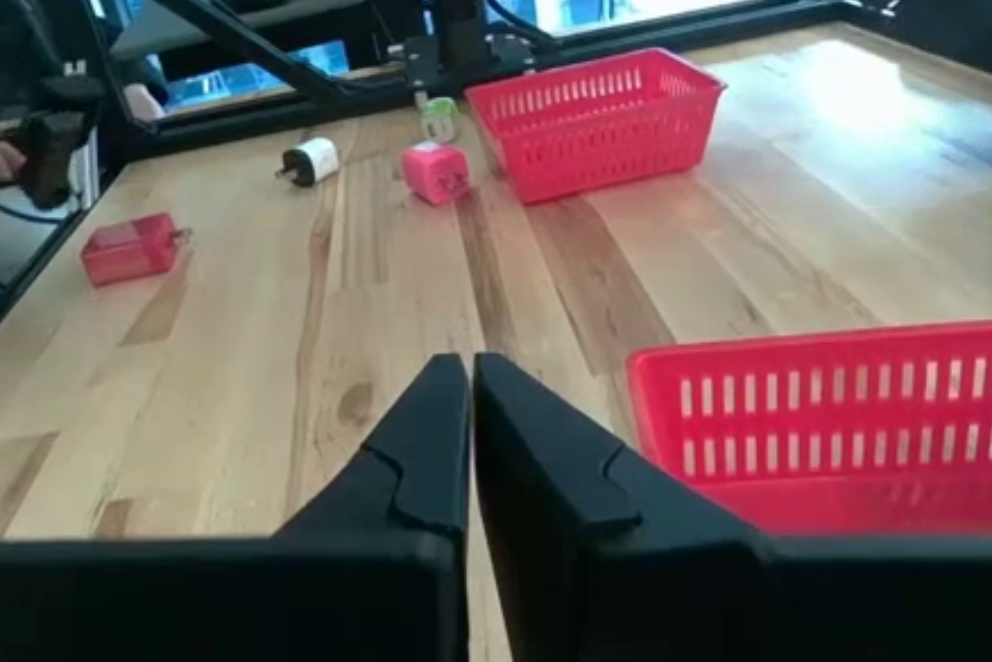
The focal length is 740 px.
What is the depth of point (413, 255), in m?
0.466
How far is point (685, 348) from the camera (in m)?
0.254
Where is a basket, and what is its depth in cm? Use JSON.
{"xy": [594, 125], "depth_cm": 46.6}
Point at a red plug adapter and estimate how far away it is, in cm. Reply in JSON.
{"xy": [433, 164], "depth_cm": 50.9}
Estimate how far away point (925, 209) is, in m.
0.403
